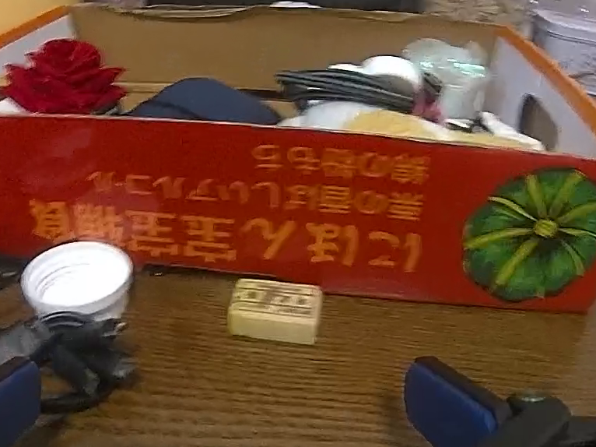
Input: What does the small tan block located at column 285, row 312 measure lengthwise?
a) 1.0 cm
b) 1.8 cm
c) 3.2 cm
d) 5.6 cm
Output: c
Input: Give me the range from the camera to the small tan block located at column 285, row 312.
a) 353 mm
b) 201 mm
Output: b
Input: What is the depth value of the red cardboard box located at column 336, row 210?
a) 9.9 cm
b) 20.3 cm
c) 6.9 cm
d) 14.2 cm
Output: b
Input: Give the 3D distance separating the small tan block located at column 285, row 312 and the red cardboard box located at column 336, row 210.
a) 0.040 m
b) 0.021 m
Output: a
